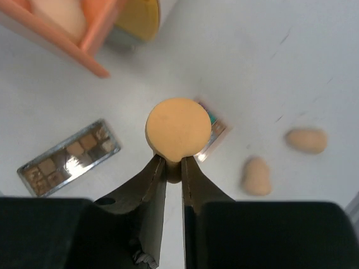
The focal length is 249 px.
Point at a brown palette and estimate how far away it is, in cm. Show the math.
Pixel: (68, 157)
Edge pixels: (26, 186), (111, 133)
Size in the image = √((111 − 26)² + (186 − 133)²) = 100 px
True size ≈ 13.3 cm
Distance from the camera = focal length × true size / size in the image = 249 × 13.3 / 100 = 33.1 cm
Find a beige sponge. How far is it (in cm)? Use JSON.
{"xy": [177, 126], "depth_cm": 13.0}
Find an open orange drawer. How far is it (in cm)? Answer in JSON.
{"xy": [103, 33], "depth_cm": 17.4}
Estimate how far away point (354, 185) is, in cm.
41.8
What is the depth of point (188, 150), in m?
0.128
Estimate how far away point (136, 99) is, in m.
0.366
